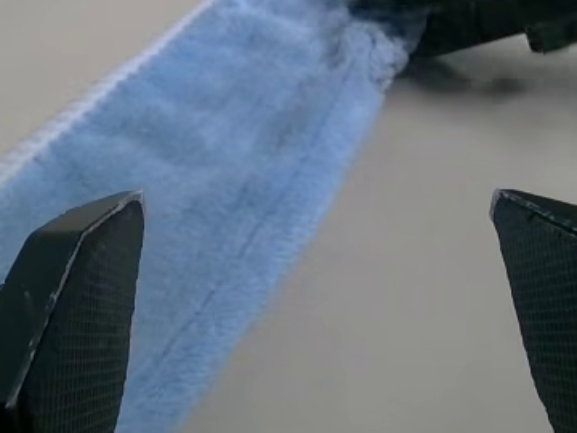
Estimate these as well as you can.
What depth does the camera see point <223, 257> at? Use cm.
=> ~19.5 centimetres.
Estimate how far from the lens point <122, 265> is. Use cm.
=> ~9.2 centimetres.
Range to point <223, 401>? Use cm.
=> ~16.5 centimetres.
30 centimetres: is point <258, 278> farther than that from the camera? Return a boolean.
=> False
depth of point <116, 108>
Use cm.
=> ~24.2 centimetres.
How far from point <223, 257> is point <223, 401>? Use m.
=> ~0.046 metres.
